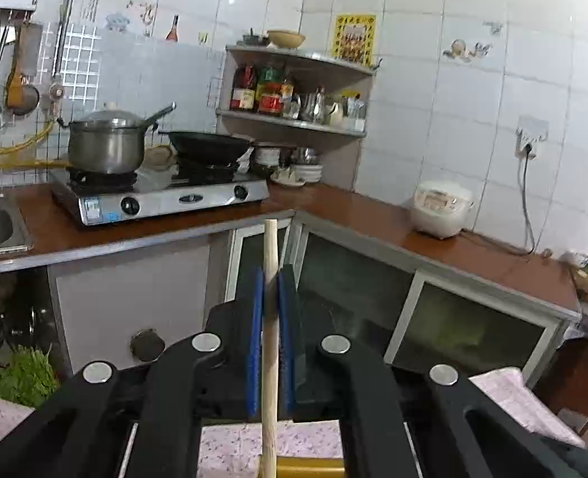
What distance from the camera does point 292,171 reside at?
173.3cm

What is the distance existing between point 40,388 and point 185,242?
660mm

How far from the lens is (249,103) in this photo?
1563 mm

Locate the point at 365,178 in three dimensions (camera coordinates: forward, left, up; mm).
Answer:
(1759, -373, 307)

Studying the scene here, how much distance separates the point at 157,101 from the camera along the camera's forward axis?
130.6 cm

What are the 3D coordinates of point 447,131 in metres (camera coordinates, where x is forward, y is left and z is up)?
(1.453, -0.725, 0.478)

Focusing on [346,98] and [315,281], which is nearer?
[315,281]

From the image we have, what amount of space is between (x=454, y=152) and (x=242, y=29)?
119.8 centimetres

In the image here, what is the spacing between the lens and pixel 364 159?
5.720 feet

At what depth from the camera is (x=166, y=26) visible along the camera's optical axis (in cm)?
118.6

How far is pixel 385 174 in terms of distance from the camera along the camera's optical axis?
168.8 cm

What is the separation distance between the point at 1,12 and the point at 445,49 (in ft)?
5.96

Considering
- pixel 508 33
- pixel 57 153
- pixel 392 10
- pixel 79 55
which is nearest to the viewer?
pixel 79 55

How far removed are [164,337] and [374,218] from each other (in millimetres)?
926

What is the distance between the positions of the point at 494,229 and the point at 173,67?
1607mm

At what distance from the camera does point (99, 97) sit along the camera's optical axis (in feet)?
3.58

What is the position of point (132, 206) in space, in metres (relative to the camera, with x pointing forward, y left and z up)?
(0.856, 0.428, 0.080)

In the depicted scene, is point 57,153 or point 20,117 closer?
point 20,117

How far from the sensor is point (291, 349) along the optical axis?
3.32 inches

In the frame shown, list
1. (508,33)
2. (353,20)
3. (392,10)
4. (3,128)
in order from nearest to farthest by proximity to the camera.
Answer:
1. (3,128)
2. (508,33)
3. (392,10)
4. (353,20)

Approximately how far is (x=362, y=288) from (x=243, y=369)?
123.2cm

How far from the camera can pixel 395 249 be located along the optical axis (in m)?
1.12

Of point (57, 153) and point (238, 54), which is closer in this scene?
point (57, 153)
